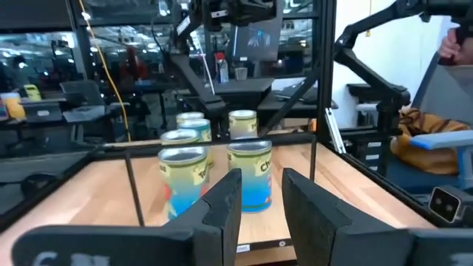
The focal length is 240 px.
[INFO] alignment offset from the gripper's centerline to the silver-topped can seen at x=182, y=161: 0.082 meters left; 0.080 meters down
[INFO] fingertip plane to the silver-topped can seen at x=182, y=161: 0.179 meters
